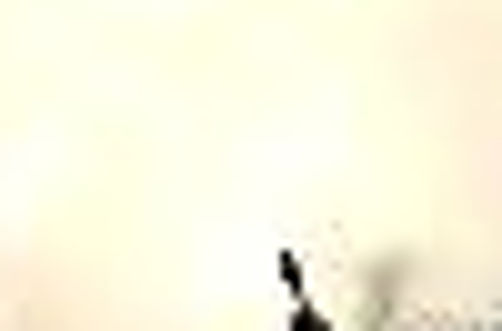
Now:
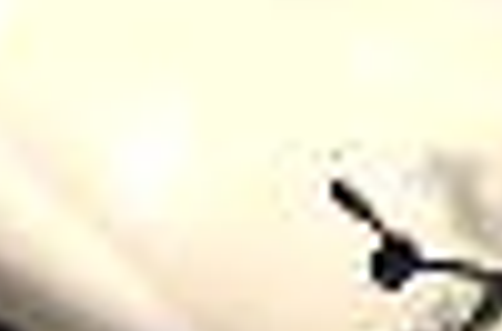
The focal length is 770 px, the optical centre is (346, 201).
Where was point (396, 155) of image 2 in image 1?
[321, 242]
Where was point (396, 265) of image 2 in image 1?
out of view
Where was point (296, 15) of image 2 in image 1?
[309, 98]
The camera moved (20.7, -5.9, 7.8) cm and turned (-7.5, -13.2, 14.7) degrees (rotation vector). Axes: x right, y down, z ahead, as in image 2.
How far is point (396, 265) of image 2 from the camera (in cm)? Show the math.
Match in image 1: out of view, so can't triangulate
Depth ≈ 129.6 cm
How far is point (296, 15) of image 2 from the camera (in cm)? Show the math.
Match in image 1: (309, 98)
Lens distortion: small
Corrected for the turn = (309, 98) rotated by (7.5, 13.2, -14.7) degrees = (448, -18)
Disparity in x = 448 − 296 = 152 px
Pixels from centre = 448 − 346 = 102 px
Depth = (focal length × move right − pixels from centre × move ahead) ÷ disparity = (770 × 20.7 − 102 × 7.8) ÷ 152 = (15939 − 795.6) ÷ 152 = 15143.4 ÷ 152 = 99.6 cm
